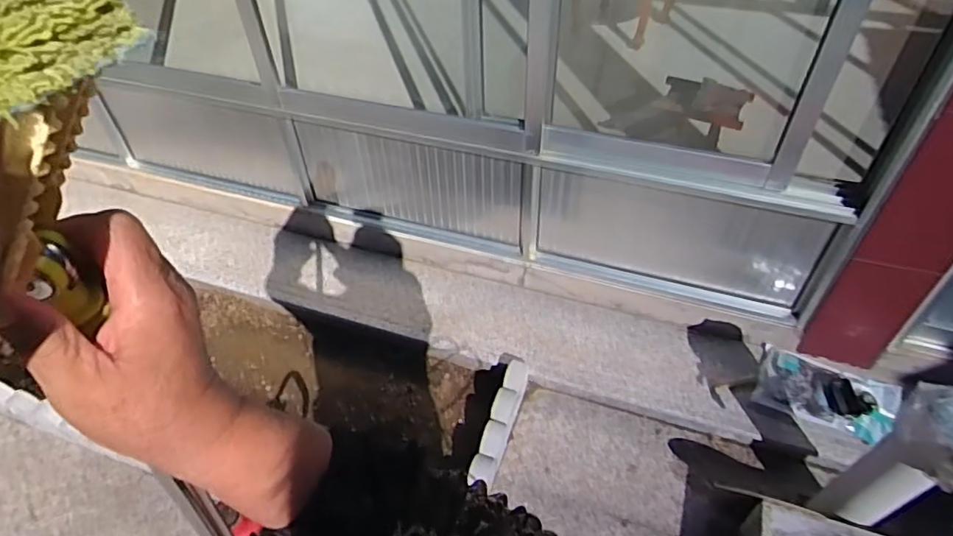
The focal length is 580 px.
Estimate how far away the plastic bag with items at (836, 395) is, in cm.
153.3
